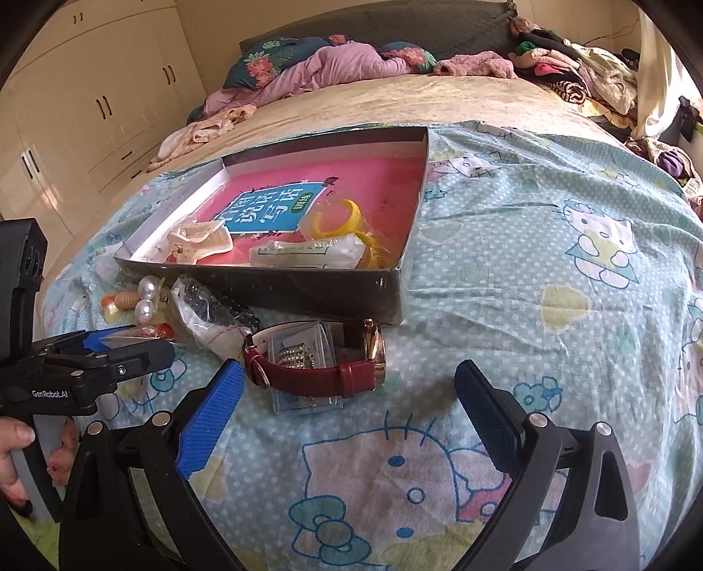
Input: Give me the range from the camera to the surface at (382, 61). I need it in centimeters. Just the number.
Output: 102.3
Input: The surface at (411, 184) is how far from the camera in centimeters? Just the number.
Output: 22.8
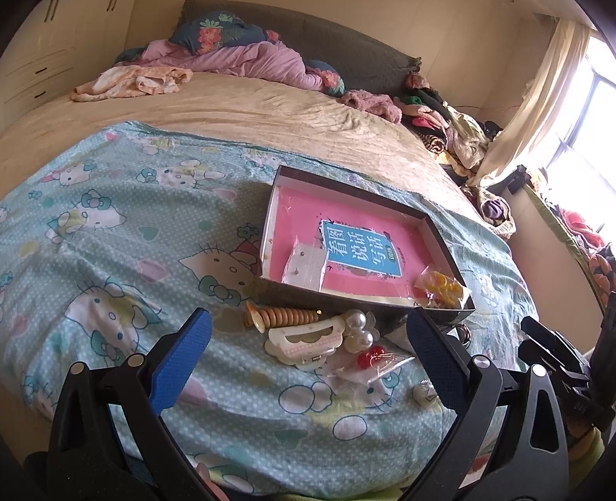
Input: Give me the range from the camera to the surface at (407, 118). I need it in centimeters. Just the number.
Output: 151.6
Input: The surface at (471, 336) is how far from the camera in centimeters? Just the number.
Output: 29.3
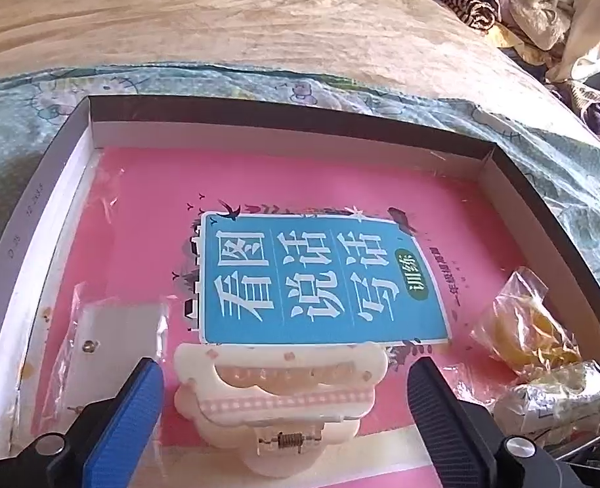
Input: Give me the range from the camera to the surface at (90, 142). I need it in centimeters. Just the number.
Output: 22.1
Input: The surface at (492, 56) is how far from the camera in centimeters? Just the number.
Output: 75.3
